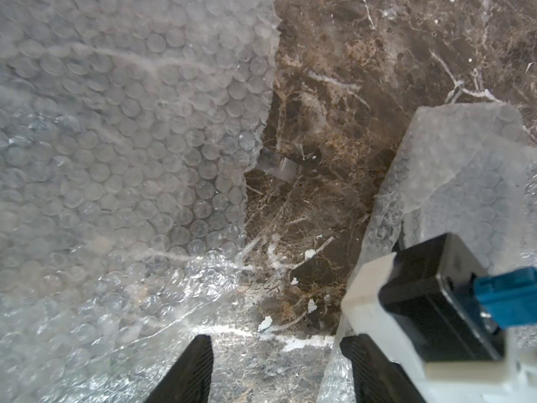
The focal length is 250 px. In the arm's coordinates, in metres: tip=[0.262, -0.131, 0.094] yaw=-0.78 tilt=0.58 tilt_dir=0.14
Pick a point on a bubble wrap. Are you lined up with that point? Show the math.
Bubble wrap: at (99, 93)
Spot straight below the gripper: (234, 283)
Gap right in the picture: about -0.076 m
Gap up in the picture: about 0.110 m
Picture right, in the arm's axes = (cos(yaw), sin(yaw)) = (cos(-0.78), sin(-0.78)) = (0.711, -0.703)
Picture up, in the arm's axes = (-sin(yaw), cos(yaw)) = (0.703, 0.711)
Move = gap right * picture right + gap up * picture up = -0.076 * (0.711, -0.703) + 0.110 * (0.703, 0.711) = (0.023, 0.132) m
Target = tip + move = (0.262, -0.131) + (0.023, 0.132) = (0.285, 0.001) m
Distance to move = sqrt(0.023^2 + 0.132^2) = 0.134 m
Lined up (within 0.02 m)? 0.134 >= 0.02, so no
